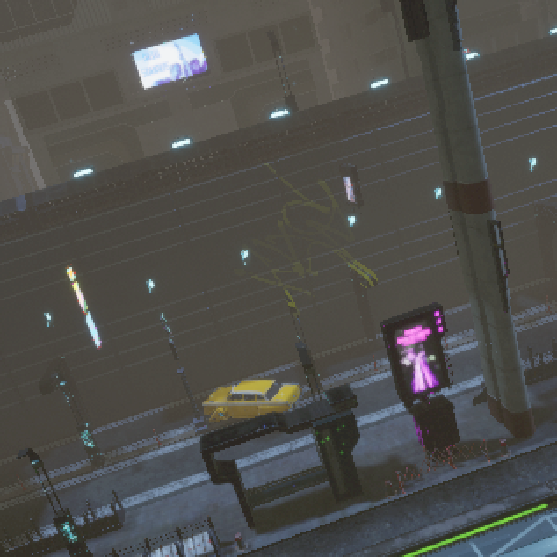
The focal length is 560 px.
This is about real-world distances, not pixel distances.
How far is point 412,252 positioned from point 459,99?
1650 cm

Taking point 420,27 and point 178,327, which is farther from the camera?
point 178,327

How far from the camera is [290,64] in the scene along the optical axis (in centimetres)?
4513

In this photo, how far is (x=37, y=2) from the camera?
41864 mm

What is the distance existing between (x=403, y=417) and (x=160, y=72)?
32144 millimetres

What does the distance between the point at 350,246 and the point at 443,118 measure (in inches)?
564

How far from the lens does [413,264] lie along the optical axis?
113 feet

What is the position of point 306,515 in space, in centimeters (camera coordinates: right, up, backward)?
(105, -892, -2109)

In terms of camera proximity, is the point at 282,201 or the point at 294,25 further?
the point at 294,25

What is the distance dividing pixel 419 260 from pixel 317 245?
6.41 metres

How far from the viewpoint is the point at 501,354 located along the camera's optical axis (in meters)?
20.9

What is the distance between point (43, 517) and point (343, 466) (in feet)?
48.8

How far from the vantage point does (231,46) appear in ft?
145

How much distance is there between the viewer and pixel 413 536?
19135 mm

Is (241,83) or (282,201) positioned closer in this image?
(282,201)

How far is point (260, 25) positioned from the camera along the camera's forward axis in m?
44.0

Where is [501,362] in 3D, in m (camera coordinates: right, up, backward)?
(8.33, -3.16, -21.07)

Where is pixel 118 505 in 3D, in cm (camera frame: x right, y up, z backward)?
(-692, -980, -2419)

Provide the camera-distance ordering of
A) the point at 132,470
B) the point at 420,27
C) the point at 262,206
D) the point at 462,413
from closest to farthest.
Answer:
the point at 420,27 < the point at 462,413 < the point at 132,470 < the point at 262,206

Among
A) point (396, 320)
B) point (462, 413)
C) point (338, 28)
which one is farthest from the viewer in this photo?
point (338, 28)

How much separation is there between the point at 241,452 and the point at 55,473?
1078 centimetres

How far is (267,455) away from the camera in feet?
84.0

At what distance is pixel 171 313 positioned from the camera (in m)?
32.6
